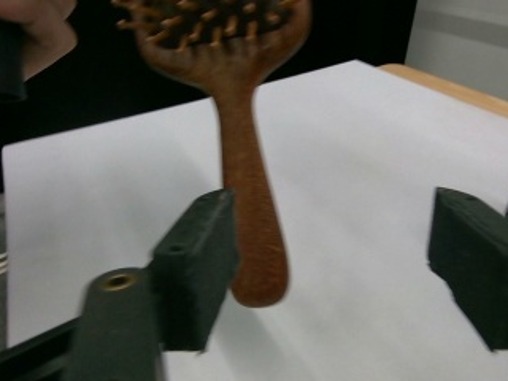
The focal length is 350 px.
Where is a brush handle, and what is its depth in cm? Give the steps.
Location: (261, 281)
Edges: (243, 92), (262, 306)
Span in pixels = √((262 − 243)² + (306 − 92)²) = 215 px
Actual span ≈ 9.8 cm
Depth = focal length × actual span ÷ span in pixels = 350 × 9.8 ÷ 215 = 16.0 cm
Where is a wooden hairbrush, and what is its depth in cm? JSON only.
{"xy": [215, 43], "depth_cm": 15.0}
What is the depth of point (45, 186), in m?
0.320
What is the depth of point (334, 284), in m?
0.228
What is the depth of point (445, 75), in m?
1.576
